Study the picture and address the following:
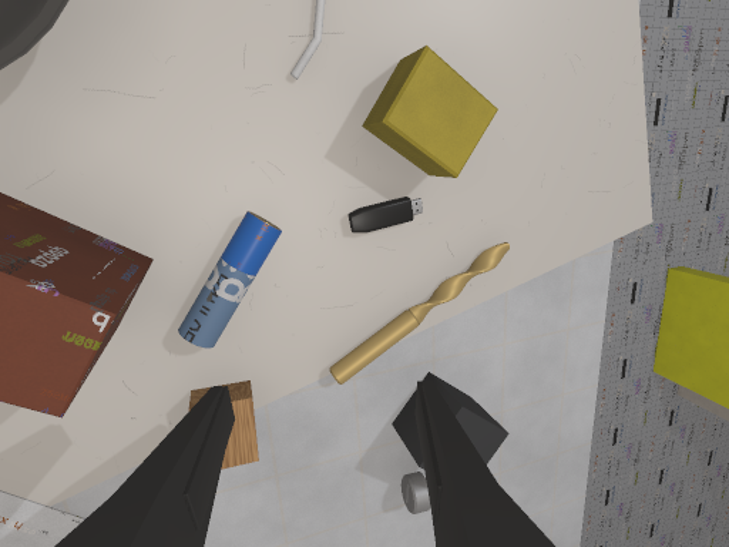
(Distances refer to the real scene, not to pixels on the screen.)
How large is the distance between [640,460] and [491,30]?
184.0 cm

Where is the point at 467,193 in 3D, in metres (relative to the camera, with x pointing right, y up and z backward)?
(0.058, 0.045, -0.235)

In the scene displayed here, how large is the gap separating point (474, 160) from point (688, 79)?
4.429 ft

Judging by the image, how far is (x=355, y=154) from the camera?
0.687 ft

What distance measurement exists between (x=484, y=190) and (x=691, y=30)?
1352mm

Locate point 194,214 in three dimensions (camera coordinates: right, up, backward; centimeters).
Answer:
(-7.9, 2.7, -19.3)

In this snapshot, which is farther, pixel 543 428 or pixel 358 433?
pixel 543 428

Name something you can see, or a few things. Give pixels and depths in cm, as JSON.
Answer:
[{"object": "plug", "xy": [385, 214], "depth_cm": 21.4}, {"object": "battery", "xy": [229, 281], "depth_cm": 18.8}, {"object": "block", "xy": [244, 425], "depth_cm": 20.8}, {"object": "bolt", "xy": [415, 493], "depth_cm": 25.5}]

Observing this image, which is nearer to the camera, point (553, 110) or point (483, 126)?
point (483, 126)

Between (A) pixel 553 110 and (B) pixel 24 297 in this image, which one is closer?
(B) pixel 24 297

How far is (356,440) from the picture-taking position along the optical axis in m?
0.255

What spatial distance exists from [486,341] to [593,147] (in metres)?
0.136

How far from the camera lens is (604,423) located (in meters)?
1.432

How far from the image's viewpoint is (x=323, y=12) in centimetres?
18.6

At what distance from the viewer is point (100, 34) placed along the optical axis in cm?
16.5

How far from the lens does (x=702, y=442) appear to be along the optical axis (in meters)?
1.650

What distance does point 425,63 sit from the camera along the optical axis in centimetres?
17.7

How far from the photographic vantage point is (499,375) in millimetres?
278
